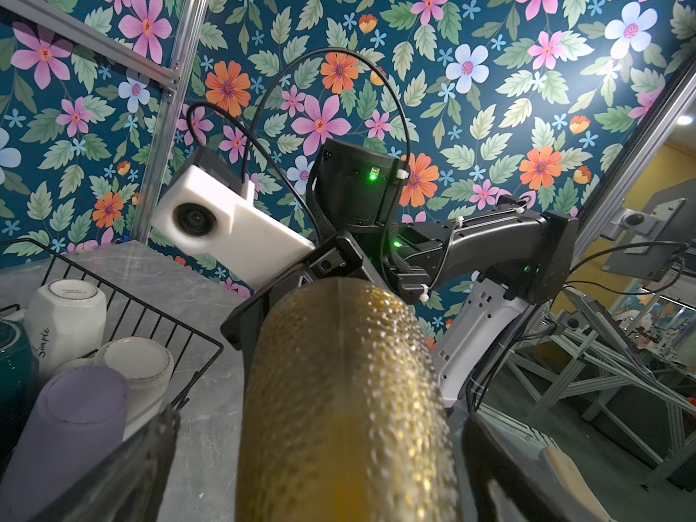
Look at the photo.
Taking x to grow rightward, would the offset dx = x_centre - x_object for the white mug at (68, 320) be positive or negative?
A) positive
B) negative

A

Suppose the lens is sharp at the distance of the lilac tumbler at (68, 434). Is the white mug at (68, 320) blurry from being behind the focus or in front of the focus?
A) in front of the focus
B) behind the focus

B

If the image is split into two equal columns numbered 0 and 1 from the left, which holds the lilac tumbler at (68, 434), column 1 or column 0?
A) column 0
B) column 1

A

If the gripper always grabs whichever remaining object is closest to the camera, would it grab the white mug at (68, 320) earlier than the lilac tumbler at (68, 434)?
A) no
B) yes

A

